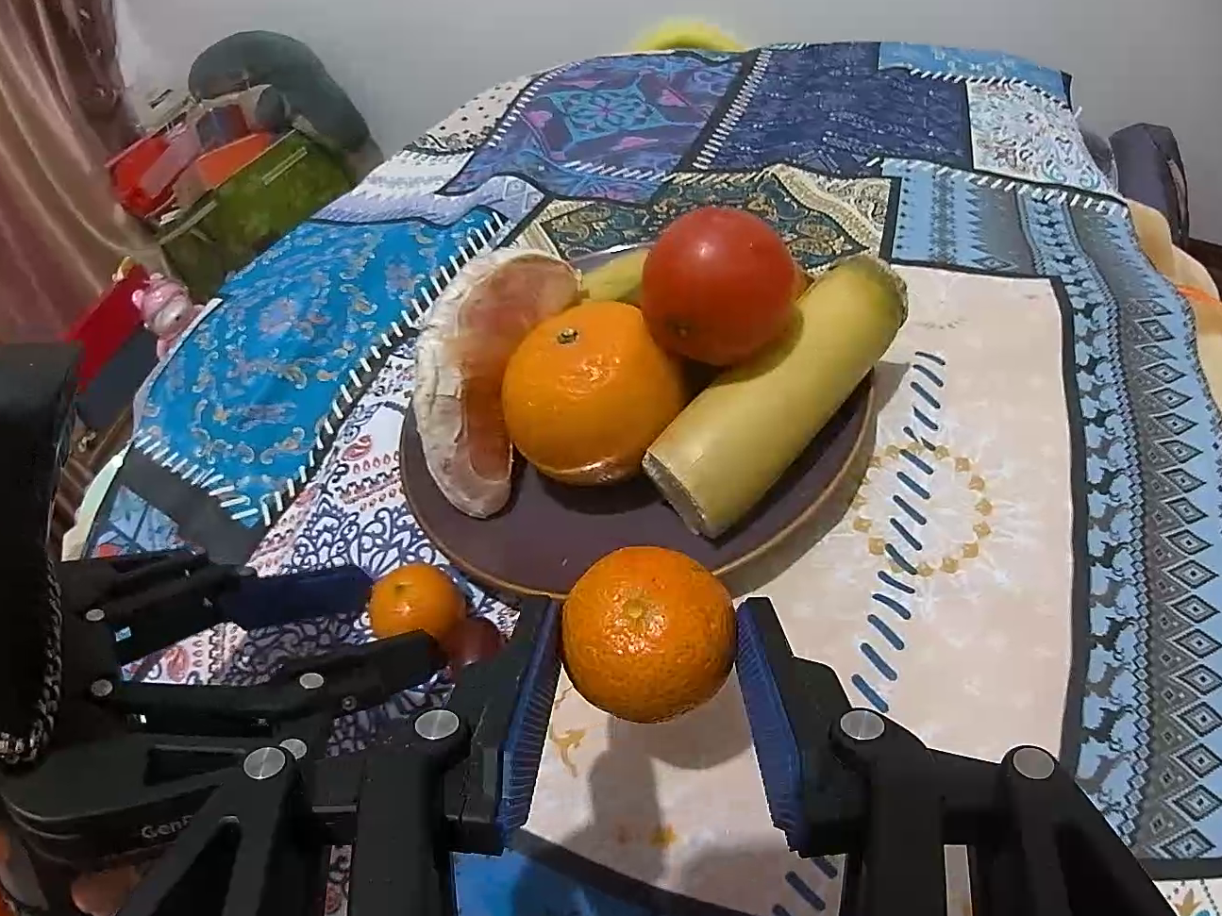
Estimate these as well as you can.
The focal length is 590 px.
(1) distance from camera to the red tomato seen at 719,276 (centimeters)?
Solution: 15.7
(2) How much distance lies between the brown plate seen at 552,532 and the yellow cut fruit seen at 725,451, point to point (centimeters)?
Solution: 7.2
(3) the red tomato seen at 719,276 how wide
Use centimeters.
Solution: 4.6
(4) I need to know which of the brown plate seen at 552,532 and the yellow cut fruit seen at 725,451 is farther from the camera.
Solution: brown plate
